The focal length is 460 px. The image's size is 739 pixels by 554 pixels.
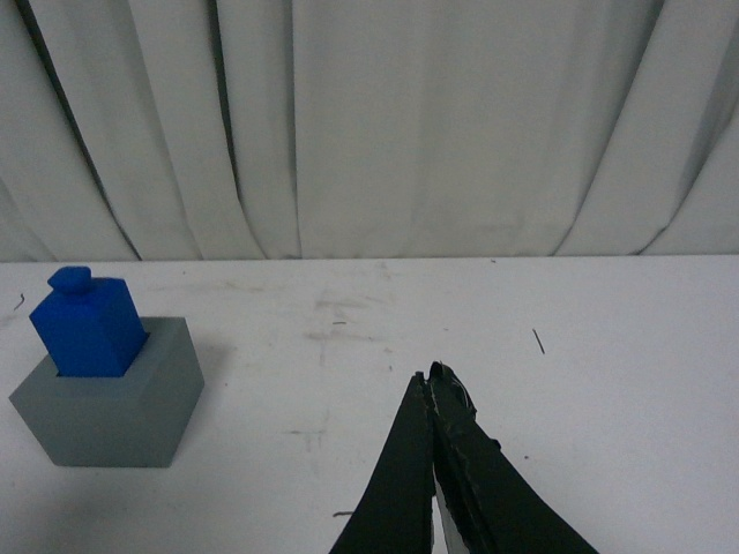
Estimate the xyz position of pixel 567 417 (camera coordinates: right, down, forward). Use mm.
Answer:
(174, 119, 404)

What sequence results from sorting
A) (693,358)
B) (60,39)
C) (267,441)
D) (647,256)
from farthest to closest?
(647,256) > (693,358) > (60,39) > (267,441)

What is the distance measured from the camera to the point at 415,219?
1.884 feet

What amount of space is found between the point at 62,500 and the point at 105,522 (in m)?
0.04

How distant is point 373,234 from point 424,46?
0.23 meters

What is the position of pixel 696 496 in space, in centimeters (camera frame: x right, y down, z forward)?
(24.4, 16.0, 34.0)

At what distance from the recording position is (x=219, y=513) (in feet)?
1.07

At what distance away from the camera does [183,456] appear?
368 mm

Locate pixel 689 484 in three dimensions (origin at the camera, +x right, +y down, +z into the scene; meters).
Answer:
(0.244, 0.154, 0.348)

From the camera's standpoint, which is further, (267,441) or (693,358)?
(693,358)

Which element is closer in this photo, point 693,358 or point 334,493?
point 334,493

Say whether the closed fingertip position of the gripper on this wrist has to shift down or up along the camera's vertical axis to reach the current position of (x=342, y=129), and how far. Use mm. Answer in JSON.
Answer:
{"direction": "up", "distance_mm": 185}

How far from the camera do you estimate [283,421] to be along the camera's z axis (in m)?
0.40

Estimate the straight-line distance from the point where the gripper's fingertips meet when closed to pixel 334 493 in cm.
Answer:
27.8

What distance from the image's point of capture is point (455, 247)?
60.8cm

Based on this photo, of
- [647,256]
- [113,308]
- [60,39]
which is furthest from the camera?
[647,256]

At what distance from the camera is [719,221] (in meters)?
0.58

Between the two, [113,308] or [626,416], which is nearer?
[113,308]

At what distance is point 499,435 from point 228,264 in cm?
40.5

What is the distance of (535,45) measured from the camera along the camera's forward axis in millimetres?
443

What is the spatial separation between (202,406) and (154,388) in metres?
0.09

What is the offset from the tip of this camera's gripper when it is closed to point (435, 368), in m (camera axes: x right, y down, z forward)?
(0.008, -0.002, 0.011)

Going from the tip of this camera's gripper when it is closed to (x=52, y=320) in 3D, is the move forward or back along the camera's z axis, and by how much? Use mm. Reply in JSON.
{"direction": "forward", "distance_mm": 202}

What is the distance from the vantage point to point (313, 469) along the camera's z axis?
1.177 ft

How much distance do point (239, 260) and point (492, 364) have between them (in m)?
0.35

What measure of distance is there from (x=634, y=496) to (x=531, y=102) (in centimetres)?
37.6

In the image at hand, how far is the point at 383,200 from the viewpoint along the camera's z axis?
55.3 cm
